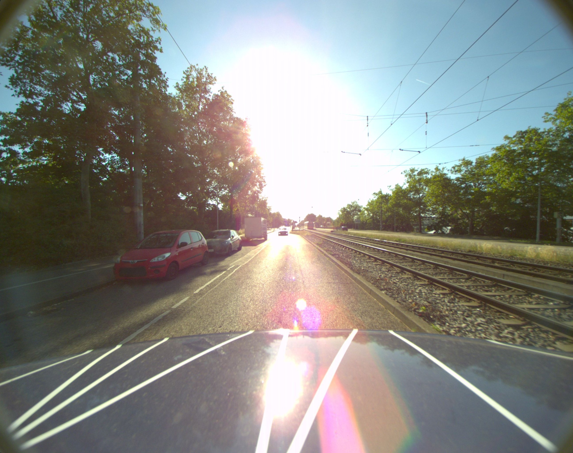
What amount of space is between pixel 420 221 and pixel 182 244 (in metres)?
48.4

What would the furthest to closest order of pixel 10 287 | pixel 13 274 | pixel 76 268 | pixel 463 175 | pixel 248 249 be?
pixel 463 175 → pixel 248 249 → pixel 76 268 → pixel 13 274 → pixel 10 287

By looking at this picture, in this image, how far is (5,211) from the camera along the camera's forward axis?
7.25 metres

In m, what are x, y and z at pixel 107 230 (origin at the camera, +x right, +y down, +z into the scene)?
(-8.95, 0.08, 10.01)

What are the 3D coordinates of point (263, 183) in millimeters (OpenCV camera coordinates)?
(-5519, -10248, 45475)

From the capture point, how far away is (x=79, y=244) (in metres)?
8.41

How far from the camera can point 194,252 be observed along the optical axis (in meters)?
7.56

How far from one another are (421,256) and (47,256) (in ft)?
52.0

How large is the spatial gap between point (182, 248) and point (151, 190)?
15.1 m

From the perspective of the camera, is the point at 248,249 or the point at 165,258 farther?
the point at 248,249

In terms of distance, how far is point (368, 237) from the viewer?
24824mm

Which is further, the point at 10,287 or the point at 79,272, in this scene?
the point at 79,272

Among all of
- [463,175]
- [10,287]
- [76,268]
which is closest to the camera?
[10,287]

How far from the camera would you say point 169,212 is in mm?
19752

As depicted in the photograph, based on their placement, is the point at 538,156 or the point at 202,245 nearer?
the point at 202,245

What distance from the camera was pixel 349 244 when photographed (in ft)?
54.7

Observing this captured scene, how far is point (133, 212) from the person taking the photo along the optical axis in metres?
12.4

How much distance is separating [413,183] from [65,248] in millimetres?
47687

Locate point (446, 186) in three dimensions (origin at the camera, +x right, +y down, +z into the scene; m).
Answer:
(23.22, -6.11, 29.42)

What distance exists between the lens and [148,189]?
18240mm

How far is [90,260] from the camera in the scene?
29.5 feet

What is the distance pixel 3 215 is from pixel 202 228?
1413cm

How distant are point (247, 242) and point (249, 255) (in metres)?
10.3
